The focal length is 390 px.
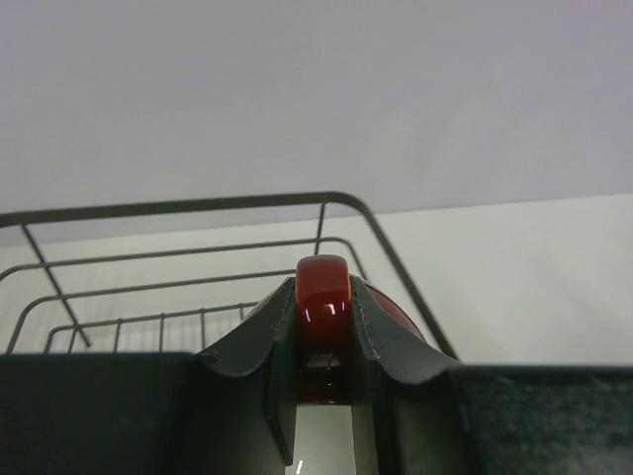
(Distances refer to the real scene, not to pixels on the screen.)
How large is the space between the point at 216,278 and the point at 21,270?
0.18m

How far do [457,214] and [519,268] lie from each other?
0.10 m

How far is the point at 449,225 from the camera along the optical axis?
0.45 m

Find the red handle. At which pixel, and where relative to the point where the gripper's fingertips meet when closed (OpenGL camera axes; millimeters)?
(322, 283), offset (-1, 5, 30)

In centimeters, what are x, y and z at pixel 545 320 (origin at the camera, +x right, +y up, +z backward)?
(20.7, -7.6, -35.4)

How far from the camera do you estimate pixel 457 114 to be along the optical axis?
0.39m

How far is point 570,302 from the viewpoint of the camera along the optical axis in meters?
0.37

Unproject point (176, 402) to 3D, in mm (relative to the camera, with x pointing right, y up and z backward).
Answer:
(-16, -18, -42)

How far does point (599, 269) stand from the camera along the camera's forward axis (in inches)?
16.29

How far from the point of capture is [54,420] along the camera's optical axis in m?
0.03

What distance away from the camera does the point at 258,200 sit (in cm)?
40.0

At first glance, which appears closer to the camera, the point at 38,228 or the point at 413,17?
the point at 413,17

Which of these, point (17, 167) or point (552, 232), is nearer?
point (17, 167)

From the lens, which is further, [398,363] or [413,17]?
[413,17]

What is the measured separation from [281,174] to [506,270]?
0.25 m

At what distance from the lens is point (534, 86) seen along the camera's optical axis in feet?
1.28

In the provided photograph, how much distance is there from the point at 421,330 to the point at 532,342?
9.8 cm

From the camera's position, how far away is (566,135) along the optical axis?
0.44 metres
